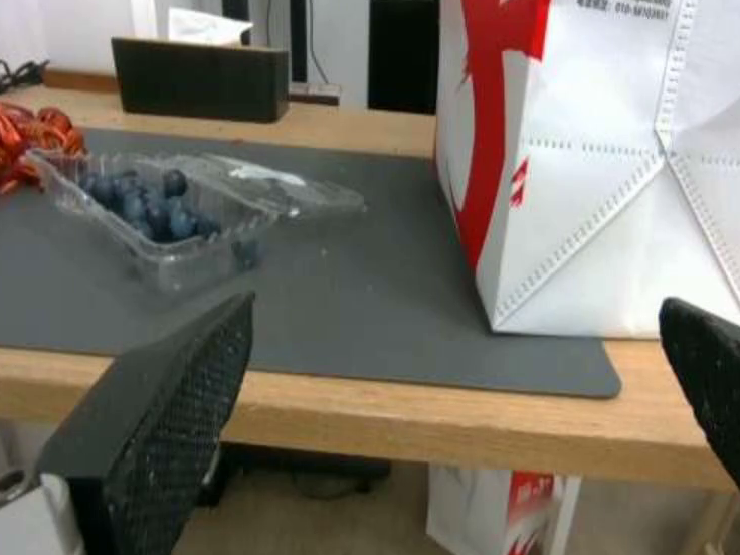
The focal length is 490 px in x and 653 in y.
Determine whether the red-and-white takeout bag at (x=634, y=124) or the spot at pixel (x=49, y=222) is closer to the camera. the red-and-white takeout bag at (x=634, y=124)
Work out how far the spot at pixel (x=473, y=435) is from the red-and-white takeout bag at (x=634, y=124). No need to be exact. approximately 17 centimetres
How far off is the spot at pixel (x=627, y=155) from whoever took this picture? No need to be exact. approximately 29 centimetres
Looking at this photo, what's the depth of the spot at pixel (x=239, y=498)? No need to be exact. approximately 126 centimetres
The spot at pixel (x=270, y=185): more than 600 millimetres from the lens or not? no
